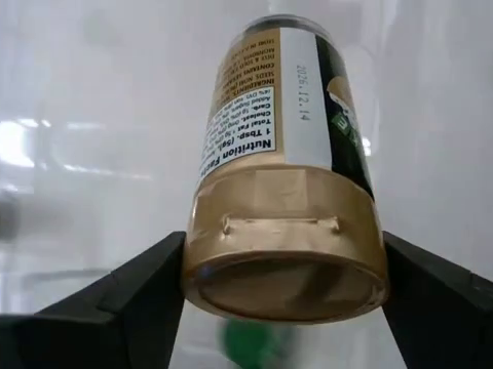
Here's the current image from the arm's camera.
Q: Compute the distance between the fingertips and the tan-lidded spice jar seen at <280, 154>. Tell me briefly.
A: The gap is 3.6 cm.
